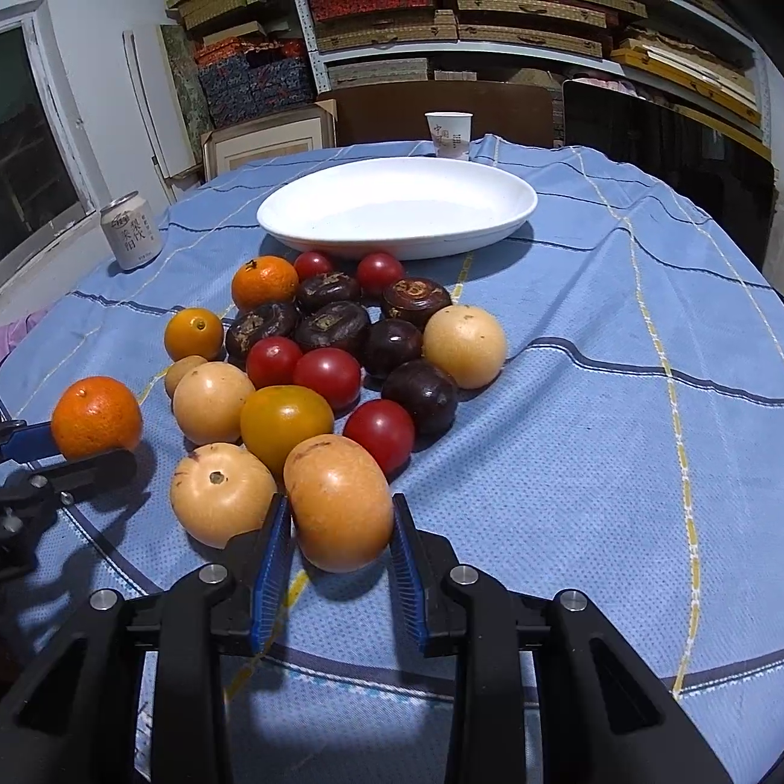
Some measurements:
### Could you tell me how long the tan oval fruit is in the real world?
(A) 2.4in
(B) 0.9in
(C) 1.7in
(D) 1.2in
(C)

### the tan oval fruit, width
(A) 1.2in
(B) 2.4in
(A)

